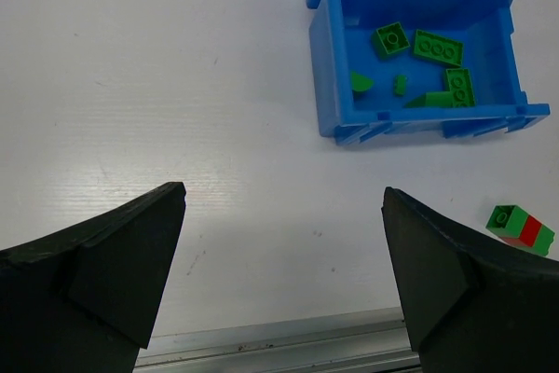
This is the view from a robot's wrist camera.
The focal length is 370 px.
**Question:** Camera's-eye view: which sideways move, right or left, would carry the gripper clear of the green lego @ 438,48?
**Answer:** left

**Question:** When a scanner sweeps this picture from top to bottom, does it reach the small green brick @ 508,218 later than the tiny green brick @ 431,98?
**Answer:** yes

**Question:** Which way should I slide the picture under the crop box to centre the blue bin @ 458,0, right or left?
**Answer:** left

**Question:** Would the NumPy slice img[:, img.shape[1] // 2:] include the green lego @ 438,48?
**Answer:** yes

